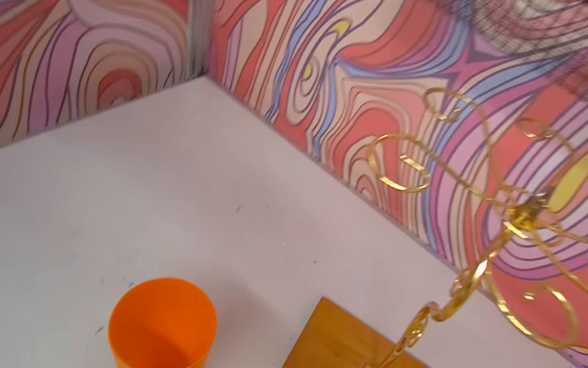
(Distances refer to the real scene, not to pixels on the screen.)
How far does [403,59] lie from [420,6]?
0.256ft

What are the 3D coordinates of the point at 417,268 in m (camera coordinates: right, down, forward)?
(0.225, 0.144, 0.654)

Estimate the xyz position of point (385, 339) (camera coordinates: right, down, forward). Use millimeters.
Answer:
(135, 212, 519)

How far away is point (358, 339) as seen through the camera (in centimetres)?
51.1

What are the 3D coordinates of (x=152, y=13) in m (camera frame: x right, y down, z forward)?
(-0.271, -0.306, 0.767)

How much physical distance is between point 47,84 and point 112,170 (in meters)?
0.20

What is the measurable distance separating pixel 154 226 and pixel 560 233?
64.6 cm

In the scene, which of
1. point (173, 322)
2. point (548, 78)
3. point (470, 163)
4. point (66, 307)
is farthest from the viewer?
point (470, 163)

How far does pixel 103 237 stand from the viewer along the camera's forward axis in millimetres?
547

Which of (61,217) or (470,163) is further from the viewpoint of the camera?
(470,163)

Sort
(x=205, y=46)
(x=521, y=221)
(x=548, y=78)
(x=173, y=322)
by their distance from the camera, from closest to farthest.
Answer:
(x=521, y=221)
(x=173, y=322)
(x=548, y=78)
(x=205, y=46)

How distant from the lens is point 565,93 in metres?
0.51

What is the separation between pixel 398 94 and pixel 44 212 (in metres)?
0.58

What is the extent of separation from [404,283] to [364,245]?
9.3 centimetres

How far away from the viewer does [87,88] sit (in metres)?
0.75

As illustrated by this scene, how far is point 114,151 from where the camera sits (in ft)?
2.18

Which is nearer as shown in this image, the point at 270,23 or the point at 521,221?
the point at 521,221

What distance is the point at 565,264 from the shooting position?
58.6 centimetres

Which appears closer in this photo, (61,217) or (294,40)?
(61,217)

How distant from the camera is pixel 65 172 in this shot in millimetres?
608

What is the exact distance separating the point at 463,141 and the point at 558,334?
37.5 centimetres

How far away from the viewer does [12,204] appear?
0.55 m

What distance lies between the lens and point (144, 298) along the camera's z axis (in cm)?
33.0
